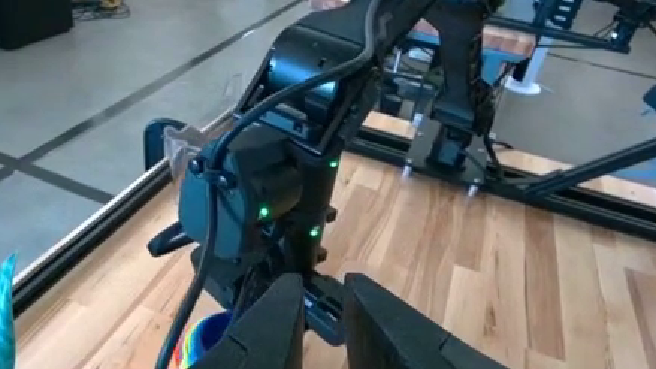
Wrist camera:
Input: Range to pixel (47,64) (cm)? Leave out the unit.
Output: 296.0
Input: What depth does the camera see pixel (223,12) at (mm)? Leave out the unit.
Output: 4308
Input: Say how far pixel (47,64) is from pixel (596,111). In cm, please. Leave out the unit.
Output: 356.0
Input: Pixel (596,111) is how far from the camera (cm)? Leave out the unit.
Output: 333.9
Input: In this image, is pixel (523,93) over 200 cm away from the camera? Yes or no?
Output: Yes.
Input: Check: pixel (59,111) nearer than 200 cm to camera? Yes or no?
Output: No.
